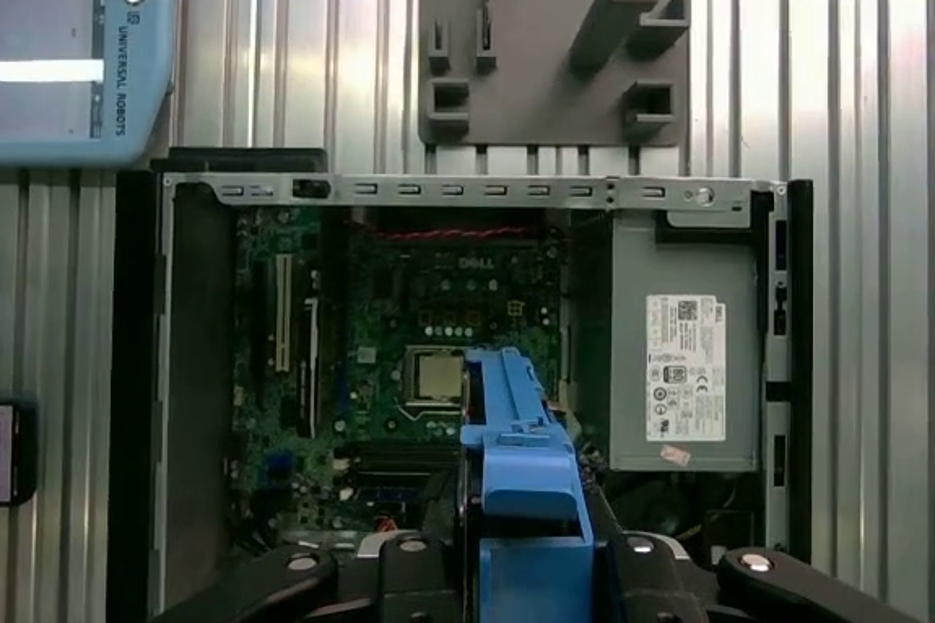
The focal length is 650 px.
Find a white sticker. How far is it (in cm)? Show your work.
Location: (687, 339)
Edges: (686, 295), (686, 441)
Apparent size = 441 - 295 = 146 px
Physical size ~ 7.8 cm
Distance from the camera = focal length * physical size / apparent size = 650 * 7.8 / 146 = 34.7 cm
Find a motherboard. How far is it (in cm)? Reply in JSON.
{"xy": [428, 339], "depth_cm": 47.9}
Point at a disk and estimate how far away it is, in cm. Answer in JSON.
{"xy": [516, 453], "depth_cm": 14.0}
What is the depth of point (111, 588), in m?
0.321
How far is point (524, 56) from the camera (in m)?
0.494
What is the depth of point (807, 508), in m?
0.327
